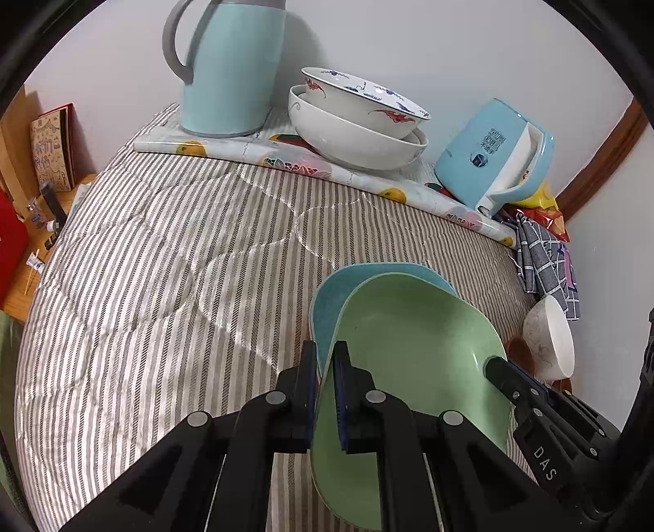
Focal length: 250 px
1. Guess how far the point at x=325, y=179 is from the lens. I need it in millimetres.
About 270mm.
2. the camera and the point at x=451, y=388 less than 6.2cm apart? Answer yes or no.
No.
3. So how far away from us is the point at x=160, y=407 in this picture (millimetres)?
About 127mm.
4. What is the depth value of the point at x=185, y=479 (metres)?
About 0.040m.
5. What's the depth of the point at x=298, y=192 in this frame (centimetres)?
About 25.4cm.
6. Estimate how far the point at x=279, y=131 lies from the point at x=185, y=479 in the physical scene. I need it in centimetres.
About 37.8cm.
